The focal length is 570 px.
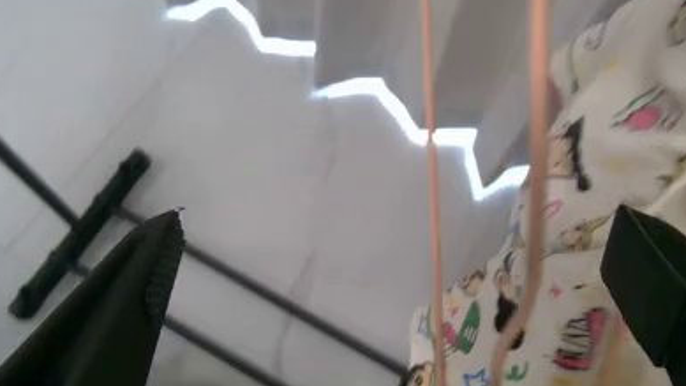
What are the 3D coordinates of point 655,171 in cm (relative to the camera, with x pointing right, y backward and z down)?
(13.3, -24.2, -0.9)

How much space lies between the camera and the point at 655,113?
10.25 inches

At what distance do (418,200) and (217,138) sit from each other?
45.0cm

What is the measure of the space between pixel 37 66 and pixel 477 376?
4.105 feet

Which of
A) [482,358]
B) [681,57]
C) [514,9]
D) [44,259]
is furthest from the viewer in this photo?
[44,259]

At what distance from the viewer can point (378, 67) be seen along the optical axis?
4.092 ft

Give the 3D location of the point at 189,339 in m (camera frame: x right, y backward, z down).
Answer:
(-0.295, -1.084, 0.280)

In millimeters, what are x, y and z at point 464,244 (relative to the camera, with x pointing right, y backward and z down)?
(252, -1185, 106)

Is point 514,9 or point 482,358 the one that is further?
point 514,9

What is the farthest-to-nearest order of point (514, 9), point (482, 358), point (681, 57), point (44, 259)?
1. point (44, 259)
2. point (514, 9)
3. point (482, 358)
4. point (681, 57)

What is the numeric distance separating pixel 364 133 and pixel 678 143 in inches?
41.15

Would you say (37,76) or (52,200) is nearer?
(52,200)

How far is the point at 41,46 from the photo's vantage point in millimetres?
1303

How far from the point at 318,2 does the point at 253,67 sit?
24.6 centimetres

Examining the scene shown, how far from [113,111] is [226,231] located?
0.372 m

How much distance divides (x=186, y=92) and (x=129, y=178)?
23.5 cm

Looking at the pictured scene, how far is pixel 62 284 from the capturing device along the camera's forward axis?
1.113 metres

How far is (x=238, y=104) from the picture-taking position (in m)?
1.281

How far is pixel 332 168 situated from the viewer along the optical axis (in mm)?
1237

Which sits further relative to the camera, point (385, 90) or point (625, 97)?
point (385, 90)

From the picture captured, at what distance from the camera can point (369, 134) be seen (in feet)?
4.158

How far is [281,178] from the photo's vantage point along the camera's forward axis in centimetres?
122.3

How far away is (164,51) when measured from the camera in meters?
1.317
